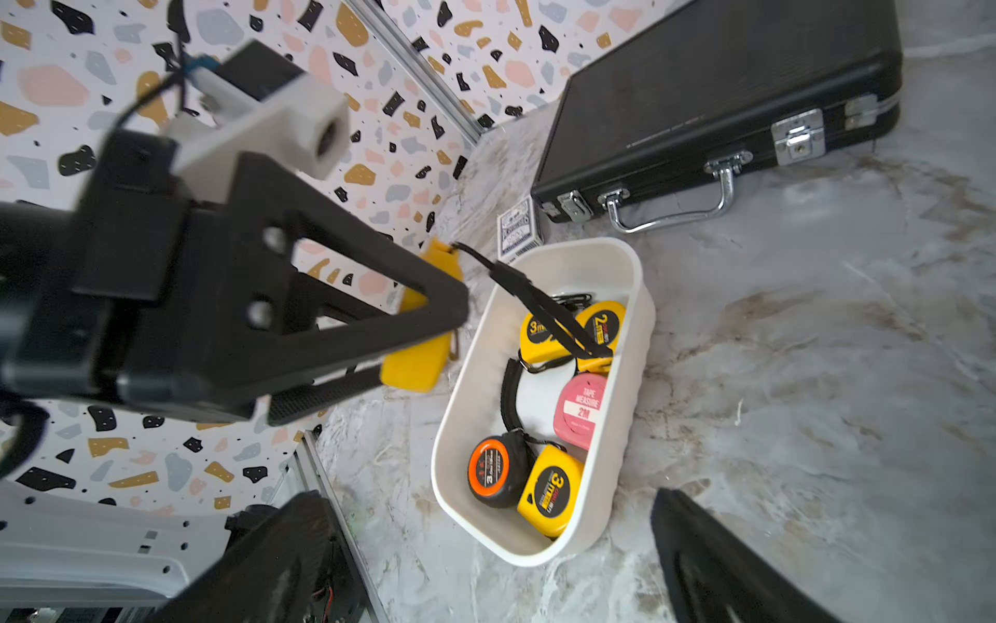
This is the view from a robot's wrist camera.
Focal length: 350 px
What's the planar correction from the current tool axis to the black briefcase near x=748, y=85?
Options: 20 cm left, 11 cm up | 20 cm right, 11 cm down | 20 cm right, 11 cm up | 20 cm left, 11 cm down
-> 20 cm right, 11 cm up
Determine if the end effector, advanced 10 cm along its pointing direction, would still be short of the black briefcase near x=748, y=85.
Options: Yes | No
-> Yes
